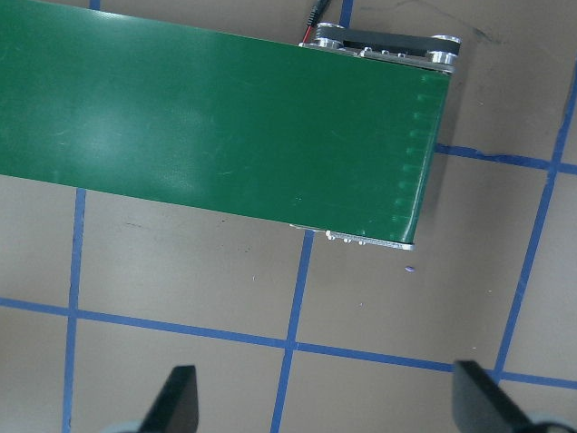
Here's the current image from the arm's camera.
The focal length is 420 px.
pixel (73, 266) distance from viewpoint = 46.0 centimetres
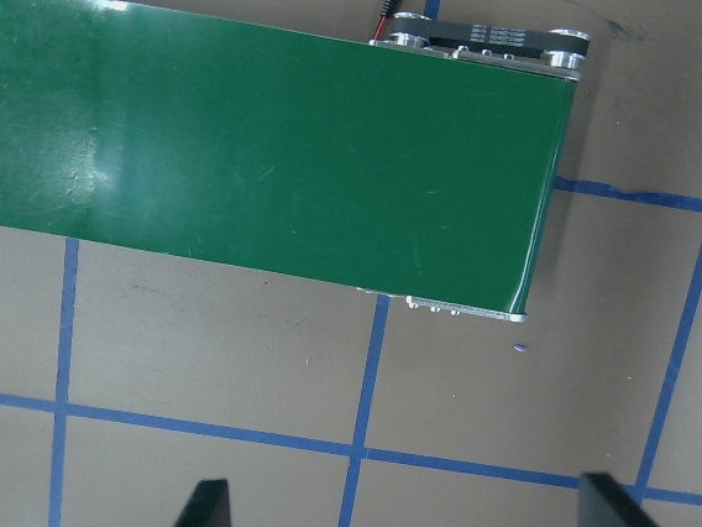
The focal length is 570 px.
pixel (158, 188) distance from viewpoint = 36.5 centimetres
